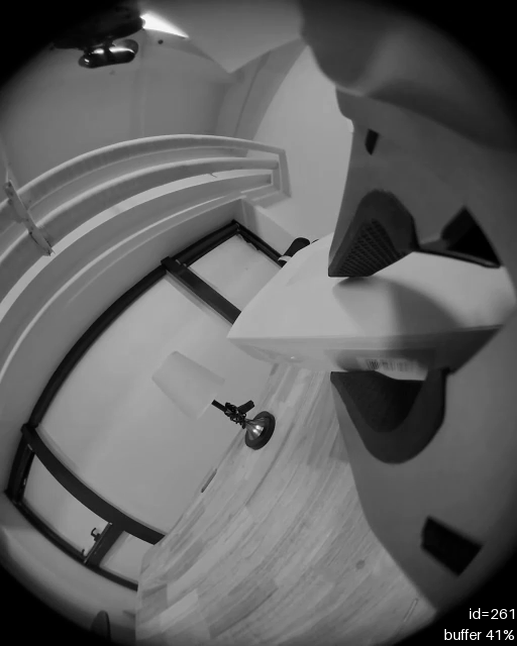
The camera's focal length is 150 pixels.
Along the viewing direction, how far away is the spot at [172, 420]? 0.728m
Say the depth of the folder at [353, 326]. 0.074m
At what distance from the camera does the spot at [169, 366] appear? 0.343m
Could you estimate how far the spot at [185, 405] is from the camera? 0.330m
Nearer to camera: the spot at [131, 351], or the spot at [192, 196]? the spot at [131, 351]
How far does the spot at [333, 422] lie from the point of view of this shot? 0.264m
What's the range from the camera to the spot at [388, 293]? 0.072m
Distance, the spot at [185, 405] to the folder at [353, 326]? 0.401m
